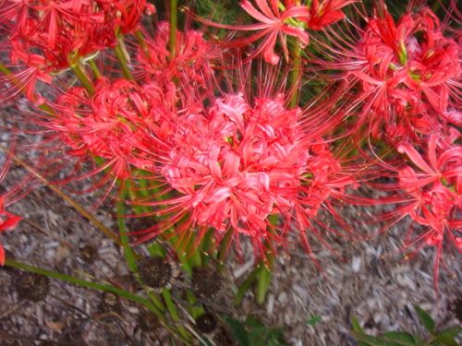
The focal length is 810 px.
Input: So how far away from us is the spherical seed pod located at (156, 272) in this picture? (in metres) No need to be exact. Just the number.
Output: 0.83
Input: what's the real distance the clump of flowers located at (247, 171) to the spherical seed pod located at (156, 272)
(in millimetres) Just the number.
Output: 235
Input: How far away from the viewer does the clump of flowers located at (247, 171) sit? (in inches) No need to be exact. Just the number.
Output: 25
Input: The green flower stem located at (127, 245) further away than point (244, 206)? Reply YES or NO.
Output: YES
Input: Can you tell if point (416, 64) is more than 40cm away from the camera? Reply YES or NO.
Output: YES
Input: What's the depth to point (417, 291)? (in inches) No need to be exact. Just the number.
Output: 41
